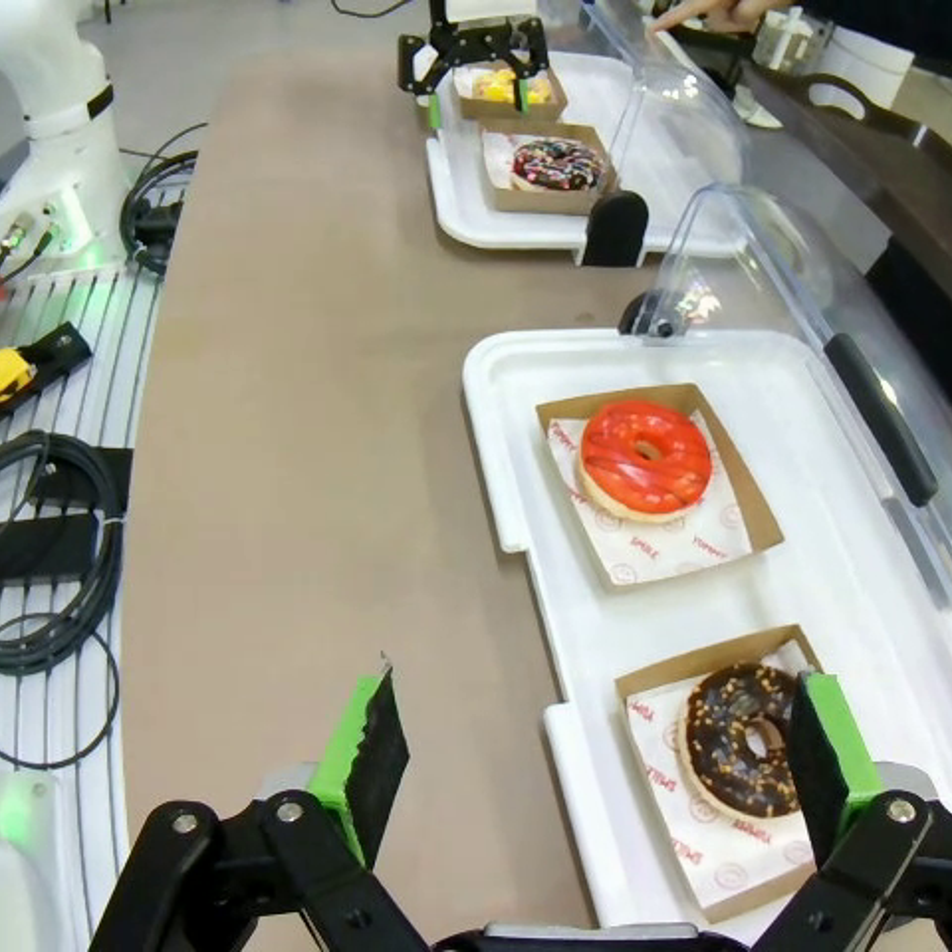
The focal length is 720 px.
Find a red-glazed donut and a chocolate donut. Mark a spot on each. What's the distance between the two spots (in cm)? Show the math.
Red-glazed donut: pixel (643, 451), depth: about 47.8 cm
Chocolate donut: pixel (734, 703), depth: about 38.8 cm
Gap across the image: about 15.3 cm
Depth gap = 47.8 - 38.8 = 9.0 cm
Straight-line distance = sqrt(gap across the image^2 + depth gap^2) = sqrt(15.3^2 + 9.0^2) = 17.8 cm
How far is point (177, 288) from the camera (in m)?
0.521
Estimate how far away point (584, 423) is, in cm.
49.4
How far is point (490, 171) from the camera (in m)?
0.679
